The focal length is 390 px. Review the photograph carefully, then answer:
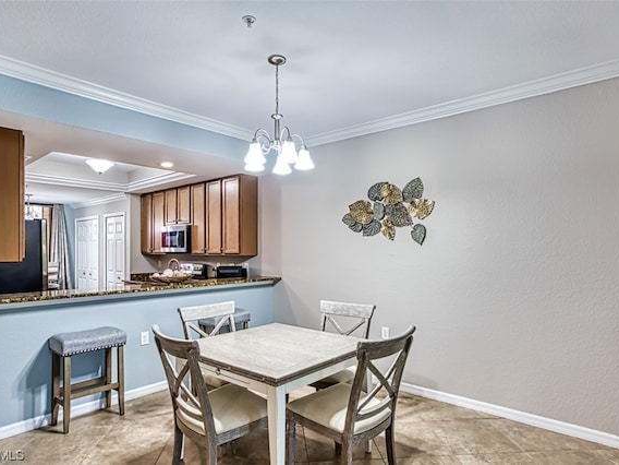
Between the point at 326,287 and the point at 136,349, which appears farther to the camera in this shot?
the point at 326,287

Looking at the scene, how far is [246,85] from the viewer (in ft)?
9.40

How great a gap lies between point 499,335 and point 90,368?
323 centimetres

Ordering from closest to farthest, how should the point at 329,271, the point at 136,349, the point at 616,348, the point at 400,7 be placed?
1. the point at 400,7
2. the point at 616,348
3. the point at 136,349
4. the point at 329,271

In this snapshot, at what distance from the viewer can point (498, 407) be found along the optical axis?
3.07m

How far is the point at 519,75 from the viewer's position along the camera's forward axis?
2780mm

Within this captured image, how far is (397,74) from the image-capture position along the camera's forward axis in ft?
8.98

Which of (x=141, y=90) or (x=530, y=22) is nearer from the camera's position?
(x=530, y=22)

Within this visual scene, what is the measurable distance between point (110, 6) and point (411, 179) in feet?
8.47

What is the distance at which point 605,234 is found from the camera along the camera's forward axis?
267 centimetres

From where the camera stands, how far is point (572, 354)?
9.08 ft

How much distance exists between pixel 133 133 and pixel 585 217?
342 cm

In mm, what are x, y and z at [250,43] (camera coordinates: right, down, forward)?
(-345, -1094, 2270)

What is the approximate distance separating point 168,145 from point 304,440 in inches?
102

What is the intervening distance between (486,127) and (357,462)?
2612 mm

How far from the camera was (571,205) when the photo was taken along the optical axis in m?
2.79

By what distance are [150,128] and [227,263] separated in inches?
99.1

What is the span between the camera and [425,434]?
276 cm

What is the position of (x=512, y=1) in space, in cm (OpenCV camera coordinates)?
(100, -113, 195)

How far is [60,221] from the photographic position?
27.3ft

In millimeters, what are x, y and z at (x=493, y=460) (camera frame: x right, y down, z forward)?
(1123, 1392, 2436)

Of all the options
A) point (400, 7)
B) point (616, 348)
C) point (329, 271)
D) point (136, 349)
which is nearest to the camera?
point (400, 7)
